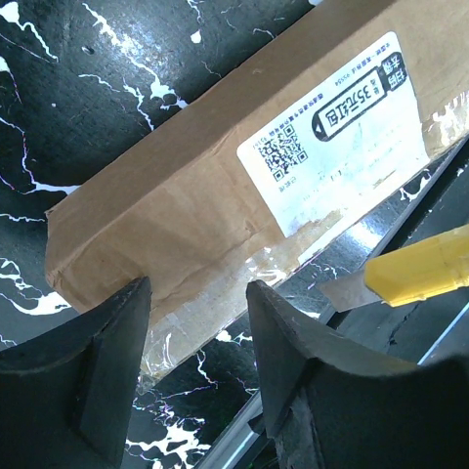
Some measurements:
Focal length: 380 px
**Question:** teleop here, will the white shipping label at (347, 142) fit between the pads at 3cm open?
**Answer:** Nope

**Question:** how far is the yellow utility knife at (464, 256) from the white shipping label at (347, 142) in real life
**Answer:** roughly 5.9cm

